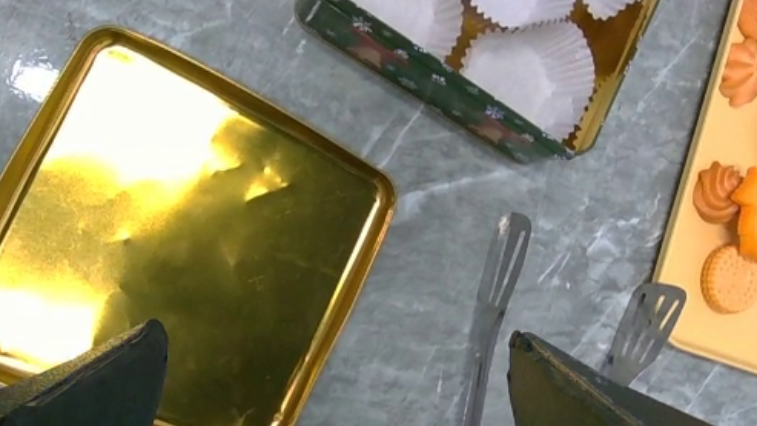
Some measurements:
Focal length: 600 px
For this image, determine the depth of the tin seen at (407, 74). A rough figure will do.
0.32 metres.
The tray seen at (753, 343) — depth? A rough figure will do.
0.44 metres.
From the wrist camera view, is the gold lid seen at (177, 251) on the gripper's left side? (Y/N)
Y.
